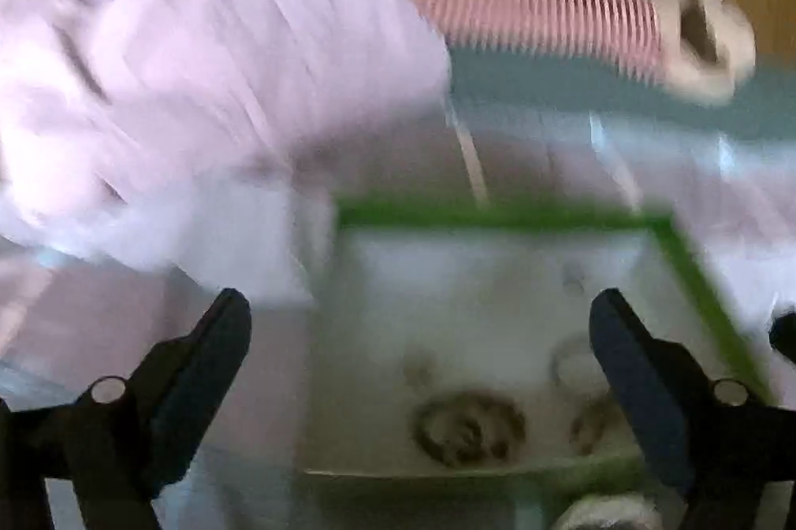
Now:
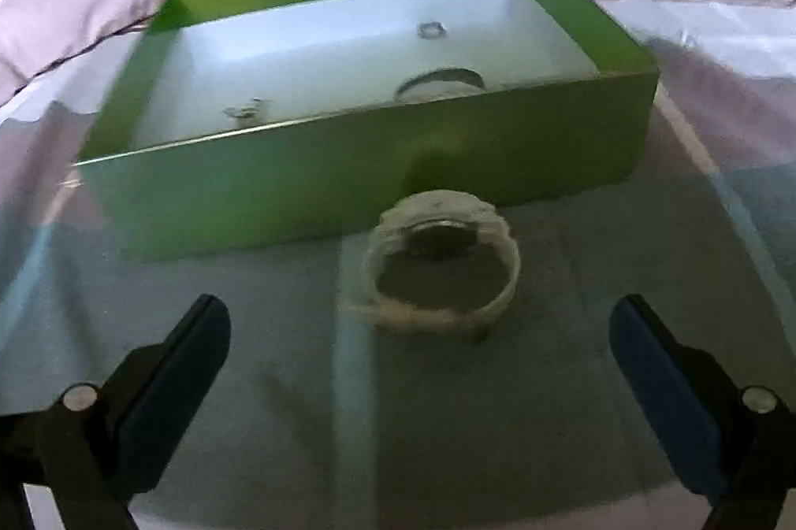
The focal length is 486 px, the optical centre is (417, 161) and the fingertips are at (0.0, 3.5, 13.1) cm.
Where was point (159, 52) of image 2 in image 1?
[331, 288]
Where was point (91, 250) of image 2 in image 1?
[250, 477]
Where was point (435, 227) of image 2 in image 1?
[615, 529]
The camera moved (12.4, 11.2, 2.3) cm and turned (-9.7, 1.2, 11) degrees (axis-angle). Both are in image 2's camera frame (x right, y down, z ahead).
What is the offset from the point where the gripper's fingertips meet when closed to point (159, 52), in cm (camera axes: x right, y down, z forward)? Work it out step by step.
Match in image 1: (331, 288)
Lens distortion: too large to triangulate
Depth ≈ 29.1 cm
Right of the camera ≈ -17.6 cm
Down from the camera ≈ -7.4 cm
From the fingertips = (right, down, depth) - fingertips = (-17.6, -7.4, 29.1) - (0.0, 3.5, 13.1) = (-17.6, -10.9, 16.0) cm
If I closed now, would that point be between the fingertips? no
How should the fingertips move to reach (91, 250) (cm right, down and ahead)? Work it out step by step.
Match in image 1: (250, 477)
Lens distortion: too large to triangulate
Depth ≈ 22.6 cm
Right of the camera ≈ -18.5 cm
Down from the camera ≈ 5.1 cm
From the fingertips = (right, down, depth) - fingertips = (-18.5, 5.1, 22.6) - (0.0, 3.5, 13.1) = (-18.5, 1.6, 9.5) cm
If I closed now, would that point be between the fingertips? no
